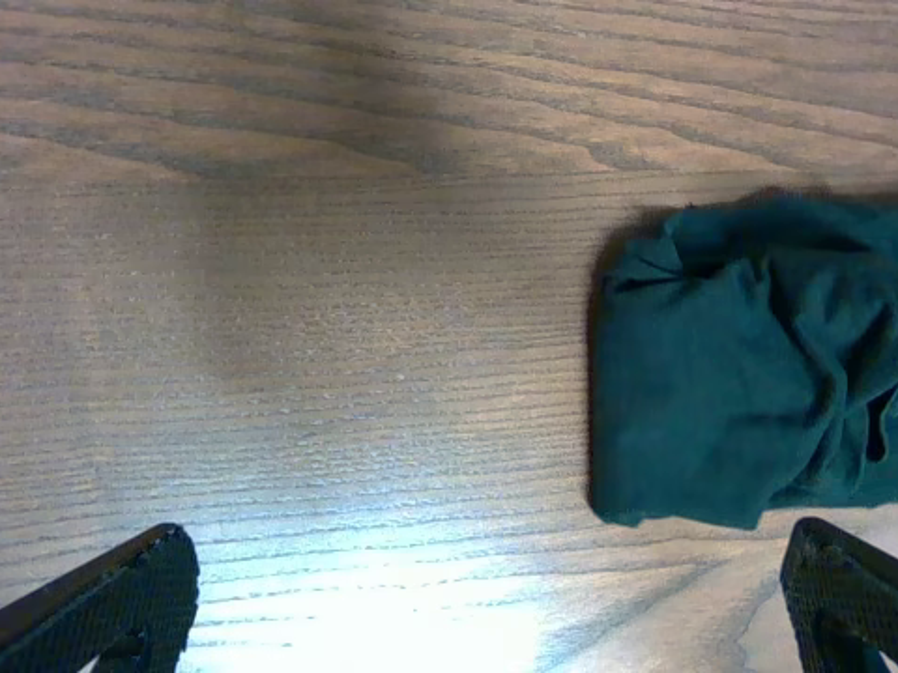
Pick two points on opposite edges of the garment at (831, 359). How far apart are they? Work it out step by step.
Actual size ≈ 14.5 cm
Opposite edges: (831, 202), (831, 505)
Size in the image = 505 − 202 = 303 px
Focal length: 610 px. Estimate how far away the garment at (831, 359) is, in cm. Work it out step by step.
Depth = focal length × actual size / size in the image = 610 × 14.5 / 303 = 29.2 cm
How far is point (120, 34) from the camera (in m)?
0.226
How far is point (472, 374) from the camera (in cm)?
25.2
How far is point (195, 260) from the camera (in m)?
0.228
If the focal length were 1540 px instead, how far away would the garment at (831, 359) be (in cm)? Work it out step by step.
Depth = focal length × actual size / size in the image = 1540 × 14.5 / 303 = 73.7 cm
